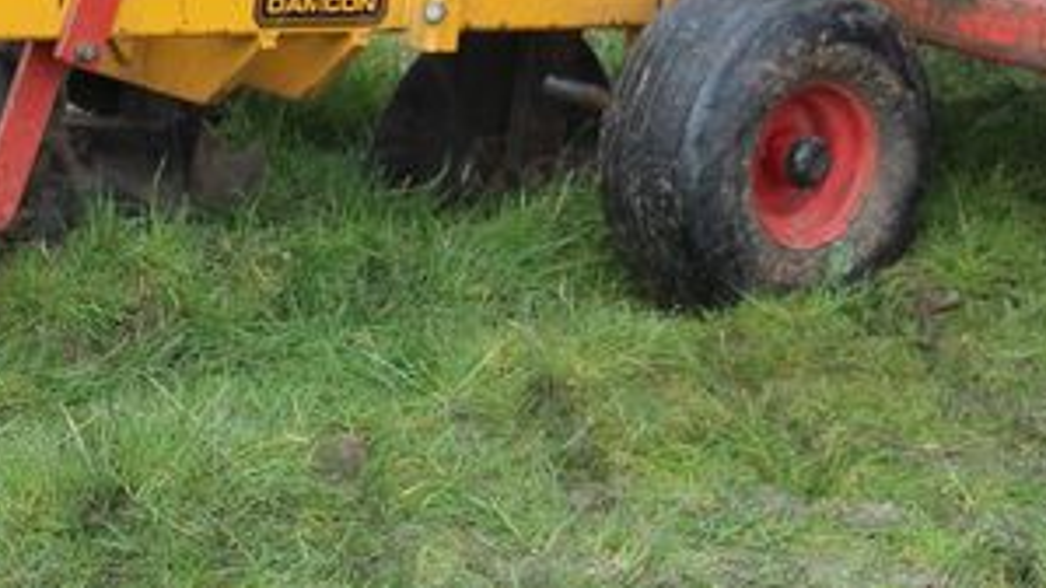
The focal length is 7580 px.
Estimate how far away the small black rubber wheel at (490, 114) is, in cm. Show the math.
Edges: (379, 116), (601, 114)
Physical span ≈ 26.5 cm
Span in the image = √((601 - 379)² + (116 - 114)²) = 222 px
Depth = focal length · physical span / span in the image = 7580 · 26.5 / 222 = 904.8 cm
